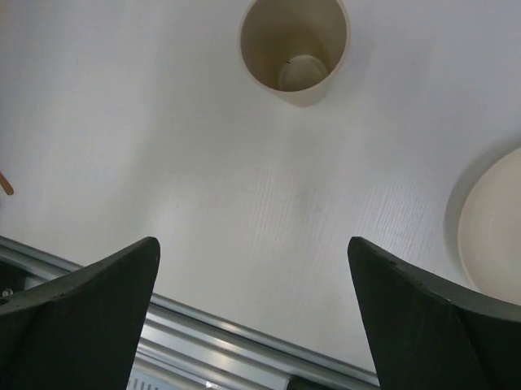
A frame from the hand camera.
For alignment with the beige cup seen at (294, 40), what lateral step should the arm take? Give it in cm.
3.9 cm right

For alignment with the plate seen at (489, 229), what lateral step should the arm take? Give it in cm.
25.0 cm right

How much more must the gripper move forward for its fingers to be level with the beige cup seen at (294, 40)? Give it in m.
0.251 m

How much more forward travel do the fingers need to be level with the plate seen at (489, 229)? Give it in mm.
110 mm

